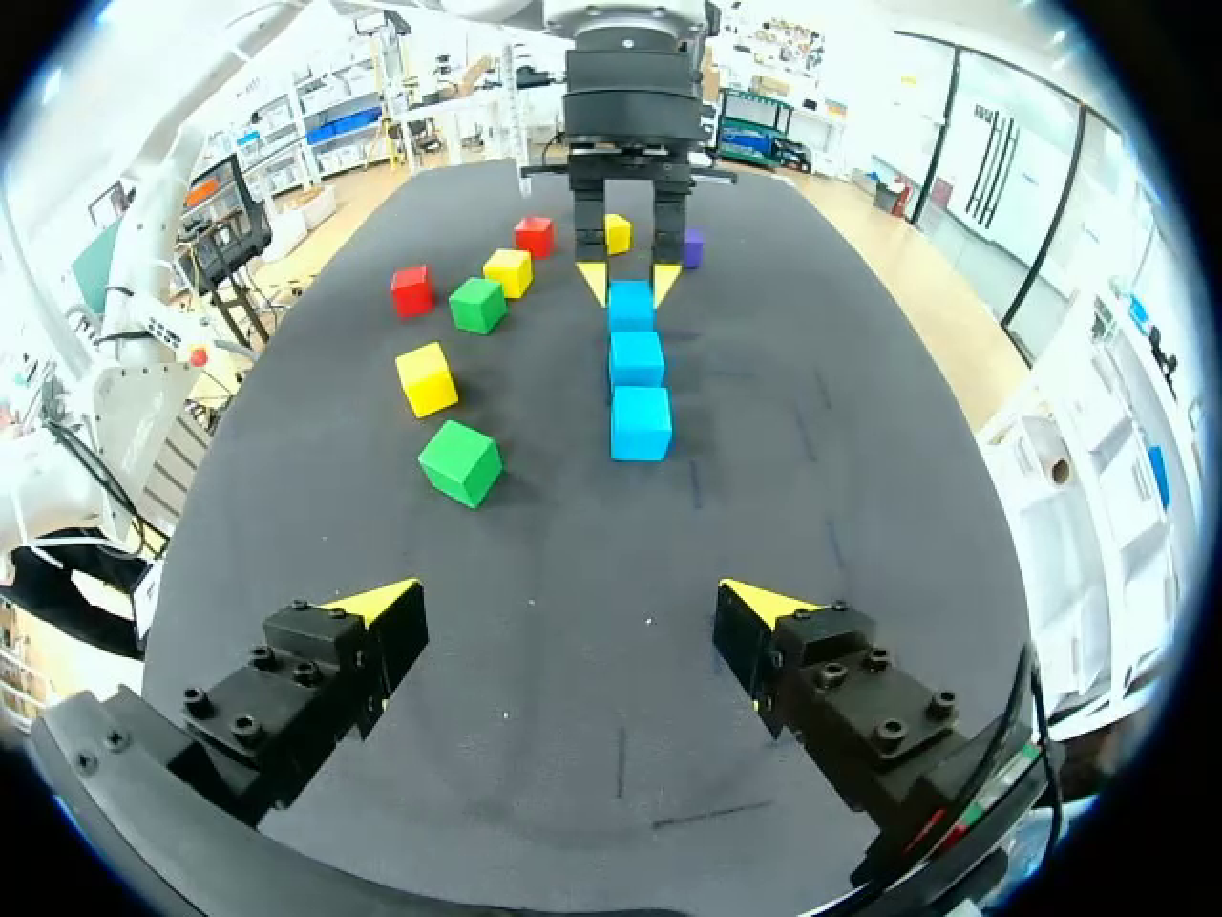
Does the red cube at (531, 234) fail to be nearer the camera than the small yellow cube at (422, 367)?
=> yes
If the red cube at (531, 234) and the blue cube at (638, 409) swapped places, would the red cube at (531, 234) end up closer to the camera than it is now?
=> yes
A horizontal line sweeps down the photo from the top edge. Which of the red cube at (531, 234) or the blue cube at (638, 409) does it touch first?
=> the red cube
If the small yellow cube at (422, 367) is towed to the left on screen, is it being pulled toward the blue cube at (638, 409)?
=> no
